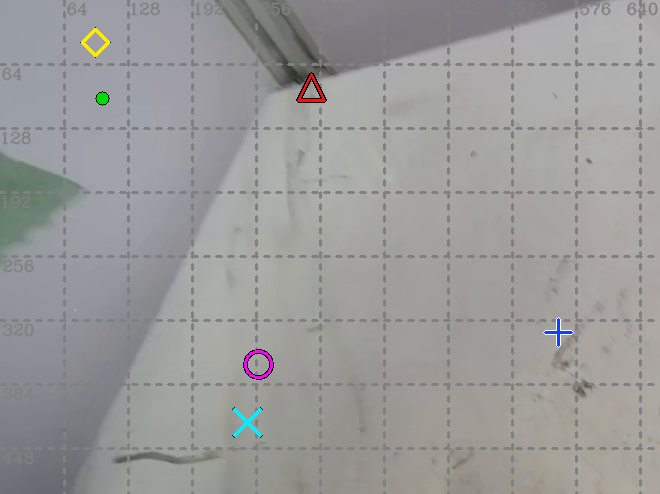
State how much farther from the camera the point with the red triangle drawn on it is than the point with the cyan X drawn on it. 177 mm
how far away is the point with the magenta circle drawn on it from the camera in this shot 373 mm
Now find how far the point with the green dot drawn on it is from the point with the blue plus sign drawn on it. 324 mm
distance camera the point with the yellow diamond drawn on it 487 mm
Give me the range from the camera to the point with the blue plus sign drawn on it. 273 mm
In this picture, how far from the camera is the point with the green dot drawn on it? 482 mm
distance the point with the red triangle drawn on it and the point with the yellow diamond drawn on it 129 mm
